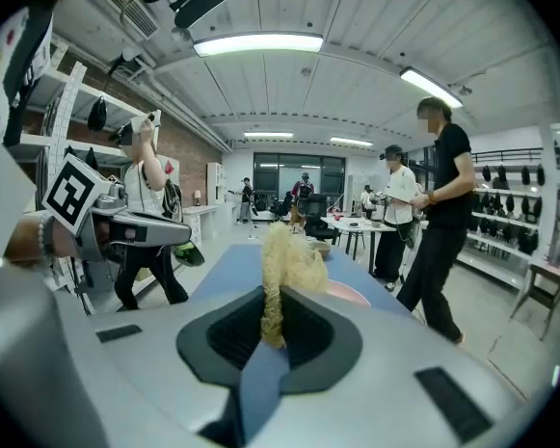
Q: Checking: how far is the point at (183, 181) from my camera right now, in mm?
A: 2565 millimetres
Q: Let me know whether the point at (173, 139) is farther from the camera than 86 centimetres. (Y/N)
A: Y
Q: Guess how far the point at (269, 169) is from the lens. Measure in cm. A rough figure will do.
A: 451 centimetres
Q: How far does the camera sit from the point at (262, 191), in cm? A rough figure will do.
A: 469 centimetres
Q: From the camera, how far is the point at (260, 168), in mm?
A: 4491 millimetres
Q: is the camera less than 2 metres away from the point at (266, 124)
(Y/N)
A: N
